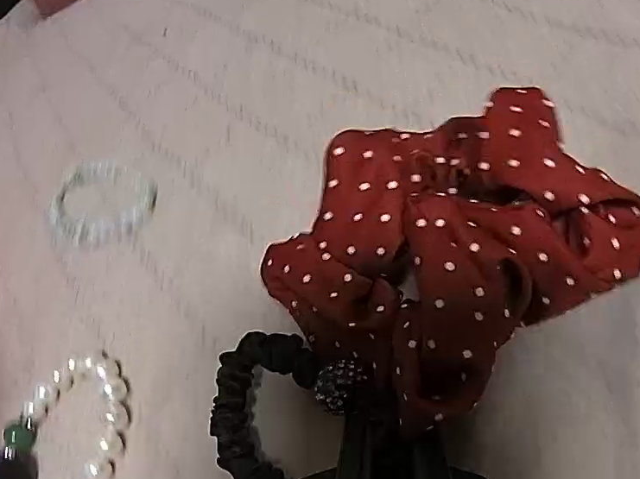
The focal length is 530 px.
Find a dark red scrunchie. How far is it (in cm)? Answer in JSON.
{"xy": [504, 232], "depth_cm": 10.6}
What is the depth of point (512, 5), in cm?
18.7
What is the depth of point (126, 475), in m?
0.14
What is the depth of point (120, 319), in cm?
17.2
